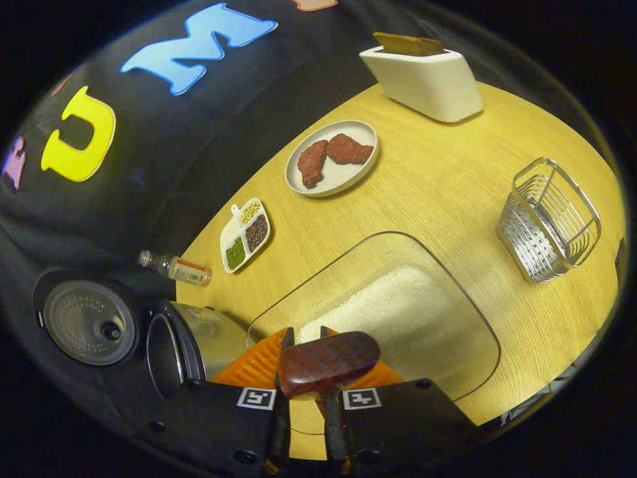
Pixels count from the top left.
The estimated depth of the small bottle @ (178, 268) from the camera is 41.2 centimetres.
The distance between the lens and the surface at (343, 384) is 6.7 centimetres.
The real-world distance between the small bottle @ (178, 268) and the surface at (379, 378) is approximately 48.6 centimetres.
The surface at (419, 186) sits 27.2 centimetres from the camera.
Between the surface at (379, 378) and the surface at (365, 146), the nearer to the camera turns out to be the surface at (379, 378).
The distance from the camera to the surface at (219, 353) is 20.6 centimetres.
